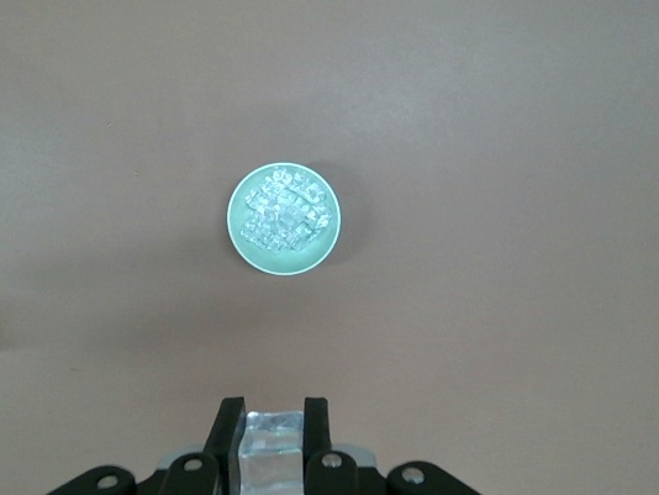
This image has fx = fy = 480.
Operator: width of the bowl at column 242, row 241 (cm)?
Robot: 13.9 centimetres
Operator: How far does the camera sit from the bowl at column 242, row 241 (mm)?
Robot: 600 millimetres
